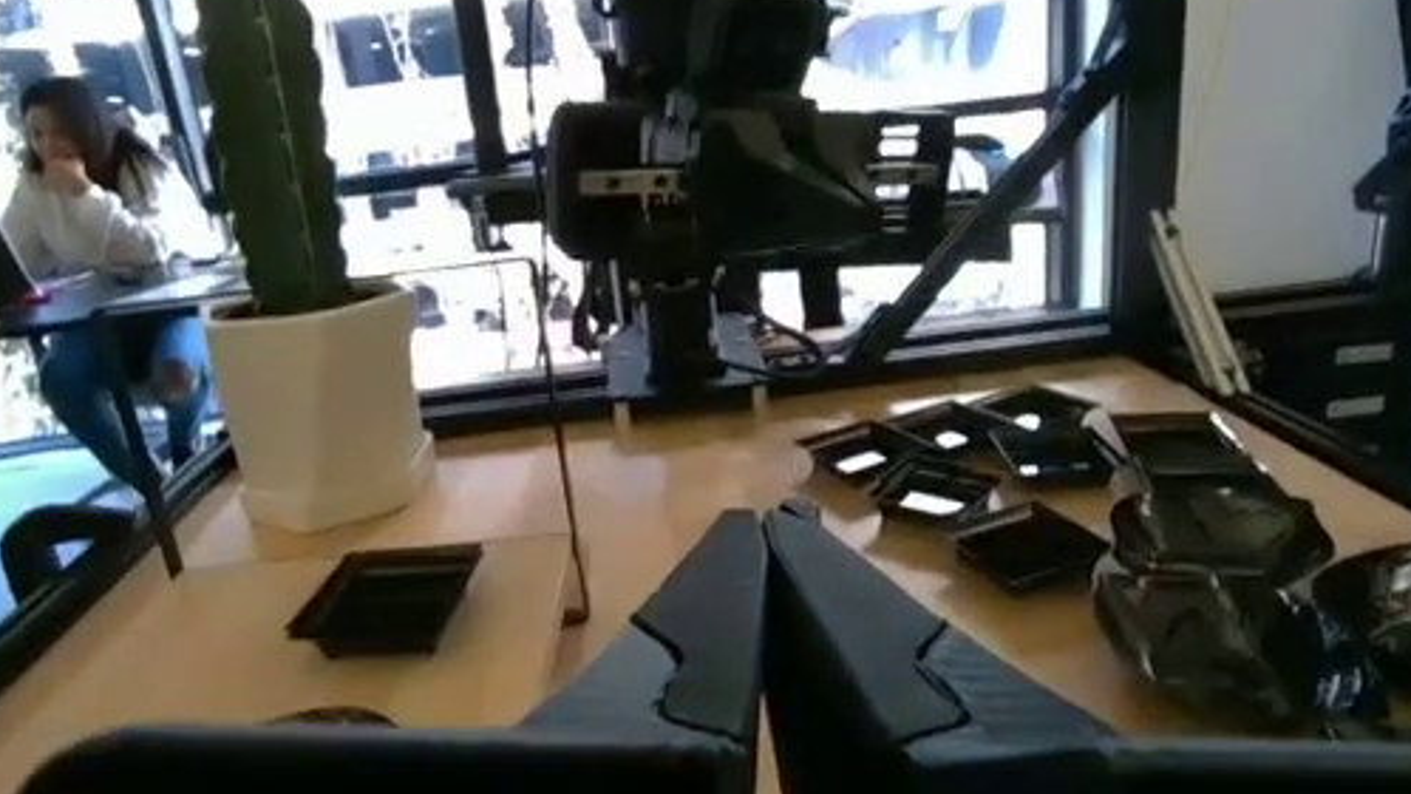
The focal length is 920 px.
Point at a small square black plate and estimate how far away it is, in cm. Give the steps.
Location: (381, 608)
Endpoints: (303, 604), (459, 598)
Span in pixels = √((459 - 303)² + (604 - 598)²) = 156 px
True span ≈ 7.3 cm
Depth = focal length × true span / span in pixels = 920 × 7.3 / 156 = 43.1 cm
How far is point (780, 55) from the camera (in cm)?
40.6
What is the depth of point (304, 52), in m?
0.54
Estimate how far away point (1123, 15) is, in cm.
65.6
